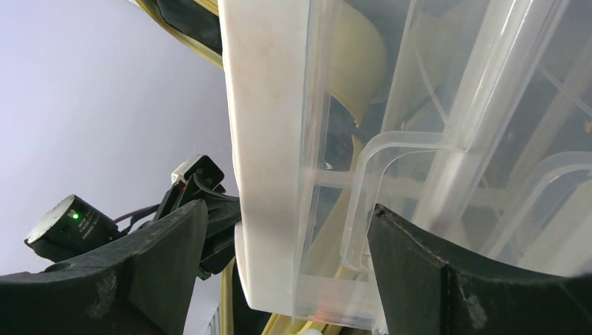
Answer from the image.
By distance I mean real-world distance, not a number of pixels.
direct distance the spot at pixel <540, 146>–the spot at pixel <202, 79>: 36.3 inches
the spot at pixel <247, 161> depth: 5.8 inches
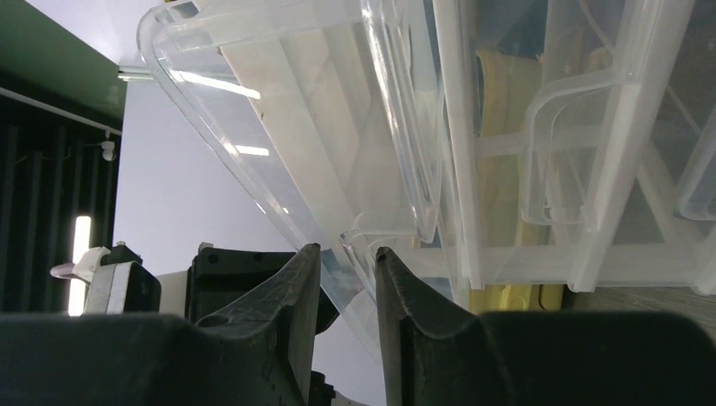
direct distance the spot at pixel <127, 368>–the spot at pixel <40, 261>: 114.2 inches
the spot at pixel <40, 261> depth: 86.8 inches
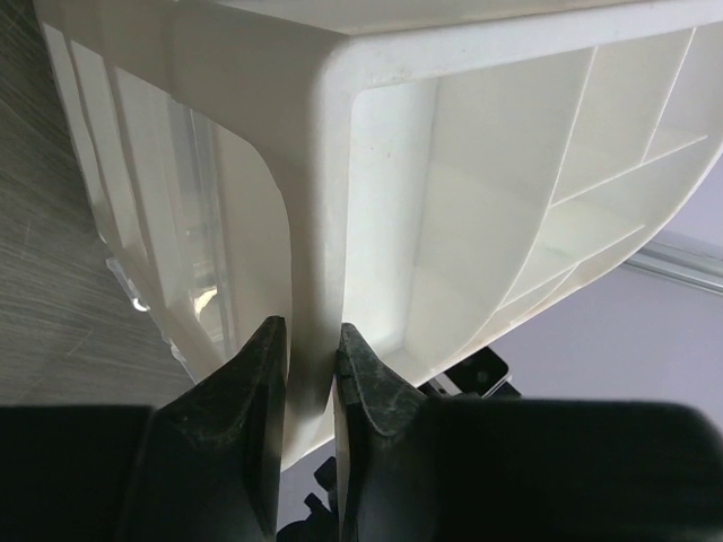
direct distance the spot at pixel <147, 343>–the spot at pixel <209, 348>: 11.6 inches
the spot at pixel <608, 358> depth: 23.4 inches
